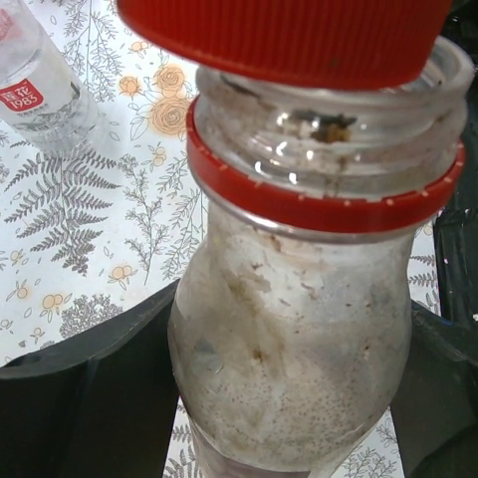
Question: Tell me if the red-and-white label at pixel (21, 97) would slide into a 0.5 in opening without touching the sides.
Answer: no

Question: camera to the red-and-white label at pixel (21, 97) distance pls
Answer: Depth: 10.2 in.

